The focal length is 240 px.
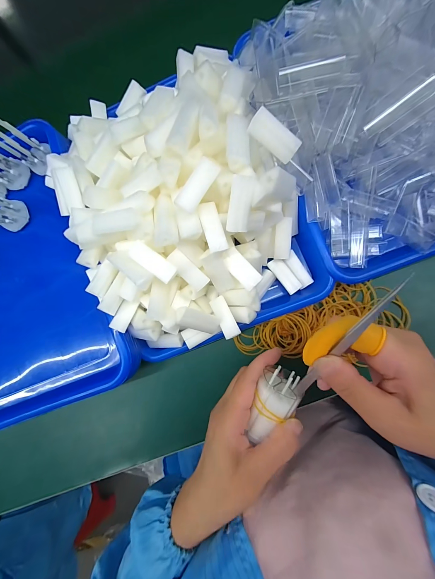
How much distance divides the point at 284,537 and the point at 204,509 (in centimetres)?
6.4

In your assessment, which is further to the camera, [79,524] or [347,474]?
[79,524]

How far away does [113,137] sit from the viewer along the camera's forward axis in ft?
0.778

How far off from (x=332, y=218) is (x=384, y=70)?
127mm

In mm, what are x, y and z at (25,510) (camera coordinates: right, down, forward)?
(-507, 585, 637)

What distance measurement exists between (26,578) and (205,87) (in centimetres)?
110.3

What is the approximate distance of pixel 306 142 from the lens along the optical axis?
24.0 cm

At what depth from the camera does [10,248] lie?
0.320m

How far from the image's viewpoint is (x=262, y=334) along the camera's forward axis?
0.289 meters

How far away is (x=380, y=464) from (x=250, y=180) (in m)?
0.270

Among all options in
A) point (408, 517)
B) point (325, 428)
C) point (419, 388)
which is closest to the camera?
point (419, 388)

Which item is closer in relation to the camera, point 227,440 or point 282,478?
point 227,440

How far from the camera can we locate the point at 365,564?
158 millimetres

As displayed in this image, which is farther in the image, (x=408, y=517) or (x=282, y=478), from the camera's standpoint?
(x=282, y=478)

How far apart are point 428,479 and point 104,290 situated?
0.323m

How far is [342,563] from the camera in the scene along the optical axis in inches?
6.34

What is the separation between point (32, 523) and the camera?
2.107 feet

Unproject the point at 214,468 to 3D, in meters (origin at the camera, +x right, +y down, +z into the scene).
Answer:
(-0.003, 0.146, 0.196)

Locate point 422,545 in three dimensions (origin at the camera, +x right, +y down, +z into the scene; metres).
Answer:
(0.135, 0.168, 0.158)

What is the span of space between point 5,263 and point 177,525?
14.33 inches

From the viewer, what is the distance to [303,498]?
200 mm

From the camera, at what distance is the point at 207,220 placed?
0.702 ft

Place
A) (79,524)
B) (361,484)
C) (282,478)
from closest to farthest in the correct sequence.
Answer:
(361,484)
(282,478)
(79,524)
